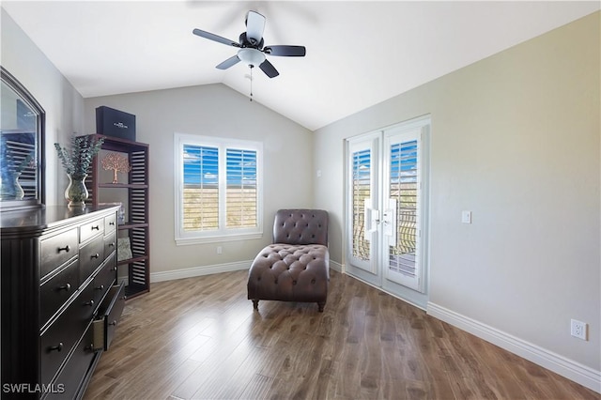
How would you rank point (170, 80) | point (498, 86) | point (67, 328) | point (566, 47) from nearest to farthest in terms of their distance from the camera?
1. point (67, 328)
2. point (566, 47)
3. point (498, 86)
4. point (170, 80)

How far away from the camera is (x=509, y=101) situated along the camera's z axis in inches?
85.7

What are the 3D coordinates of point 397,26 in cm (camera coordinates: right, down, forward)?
(83, -148, 226)

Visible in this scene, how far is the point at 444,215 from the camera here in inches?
106

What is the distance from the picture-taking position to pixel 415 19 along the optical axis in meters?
2.14

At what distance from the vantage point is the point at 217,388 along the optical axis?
1.72m

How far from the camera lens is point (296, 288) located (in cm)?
276

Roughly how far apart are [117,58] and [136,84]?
74cm

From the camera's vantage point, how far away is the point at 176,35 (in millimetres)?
2506

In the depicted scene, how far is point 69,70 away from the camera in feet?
8.54

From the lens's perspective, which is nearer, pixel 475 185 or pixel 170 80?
pixel 475 185

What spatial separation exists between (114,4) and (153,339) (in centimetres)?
268

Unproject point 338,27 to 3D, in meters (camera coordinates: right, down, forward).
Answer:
(0.35, -1.57, 2.41)

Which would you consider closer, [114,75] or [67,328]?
[67,328]

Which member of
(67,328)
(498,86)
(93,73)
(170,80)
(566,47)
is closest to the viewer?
(67,328)

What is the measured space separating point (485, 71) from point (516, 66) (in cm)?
24

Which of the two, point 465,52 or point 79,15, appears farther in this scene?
point 465,52

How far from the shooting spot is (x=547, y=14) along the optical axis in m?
1.83

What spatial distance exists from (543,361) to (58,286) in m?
3.14

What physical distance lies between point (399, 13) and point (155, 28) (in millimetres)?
2098

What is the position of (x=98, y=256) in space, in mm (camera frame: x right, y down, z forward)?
(-1386, 389, 1811)

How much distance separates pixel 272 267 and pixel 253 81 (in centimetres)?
260

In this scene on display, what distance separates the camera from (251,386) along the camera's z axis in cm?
174
